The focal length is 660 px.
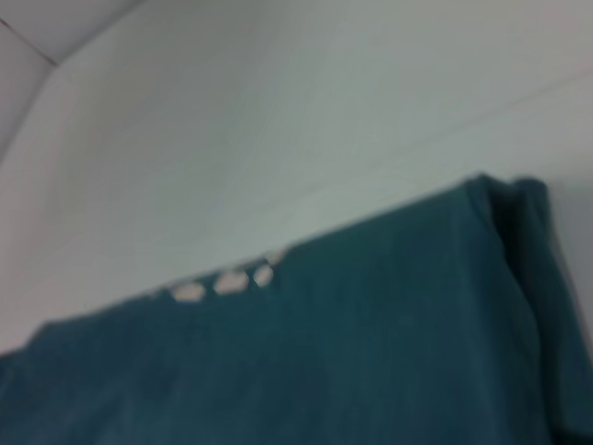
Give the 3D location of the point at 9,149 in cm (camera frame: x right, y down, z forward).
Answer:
(-48.0, -12.2, 112.7)

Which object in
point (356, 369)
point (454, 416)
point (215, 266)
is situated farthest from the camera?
point (215, 266)

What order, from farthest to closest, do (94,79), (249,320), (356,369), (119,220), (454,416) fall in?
(94,79) > (119,220) > (249,320) > (356,369) > (454,416)

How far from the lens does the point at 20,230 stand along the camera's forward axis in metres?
0.86

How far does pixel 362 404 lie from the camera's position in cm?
31.4

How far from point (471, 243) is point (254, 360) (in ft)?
0.49

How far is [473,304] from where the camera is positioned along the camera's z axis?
29.4 cm

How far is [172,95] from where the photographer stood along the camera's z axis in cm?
77.3

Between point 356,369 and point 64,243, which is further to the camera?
point 64,243

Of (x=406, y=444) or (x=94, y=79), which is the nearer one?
(x=406, y=444)

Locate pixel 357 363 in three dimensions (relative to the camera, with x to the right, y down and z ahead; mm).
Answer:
(30, 70, 330)

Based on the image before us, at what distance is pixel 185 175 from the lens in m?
0.63

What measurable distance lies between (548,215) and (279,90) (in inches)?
12.85

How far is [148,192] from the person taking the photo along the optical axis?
661 millimetres

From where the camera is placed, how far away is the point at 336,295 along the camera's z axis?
14.36 inches

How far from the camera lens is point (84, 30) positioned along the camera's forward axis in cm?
117.6

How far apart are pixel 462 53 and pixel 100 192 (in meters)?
0.45

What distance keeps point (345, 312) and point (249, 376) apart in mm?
69

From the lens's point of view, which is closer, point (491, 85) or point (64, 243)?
point (491, 85)

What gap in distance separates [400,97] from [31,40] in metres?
0.96

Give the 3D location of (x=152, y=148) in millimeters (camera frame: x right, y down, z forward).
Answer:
(-156, -80, 721)

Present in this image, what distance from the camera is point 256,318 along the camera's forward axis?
0.40 meters

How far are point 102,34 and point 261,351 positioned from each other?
92.6 cm
